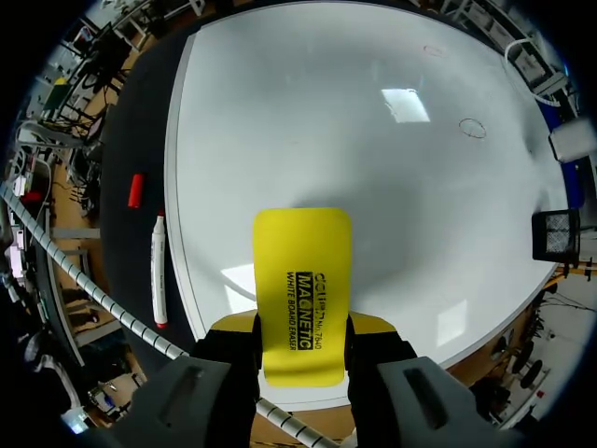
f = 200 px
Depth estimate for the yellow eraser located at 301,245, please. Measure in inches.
3.4 in
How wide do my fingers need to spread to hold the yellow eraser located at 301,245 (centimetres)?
4.3 cm
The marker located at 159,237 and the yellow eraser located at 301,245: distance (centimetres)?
15.8 cm
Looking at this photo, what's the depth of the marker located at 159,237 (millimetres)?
156 mm
